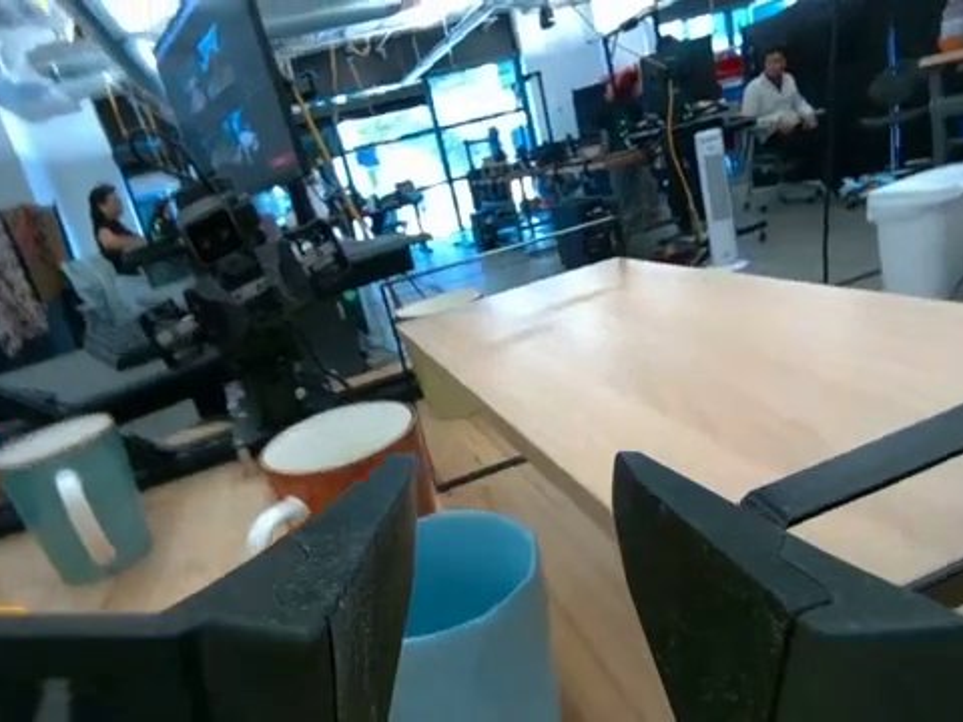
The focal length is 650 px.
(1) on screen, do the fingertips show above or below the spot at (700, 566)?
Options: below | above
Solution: above
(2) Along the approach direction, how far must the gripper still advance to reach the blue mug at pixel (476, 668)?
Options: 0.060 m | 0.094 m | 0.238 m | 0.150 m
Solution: 0.094 m
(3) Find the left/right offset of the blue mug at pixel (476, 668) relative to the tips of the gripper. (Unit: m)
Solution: 0.004 m to the left
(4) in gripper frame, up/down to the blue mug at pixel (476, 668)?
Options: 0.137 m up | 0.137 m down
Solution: 0.137 m down
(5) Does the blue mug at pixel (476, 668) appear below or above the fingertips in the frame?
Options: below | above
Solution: below
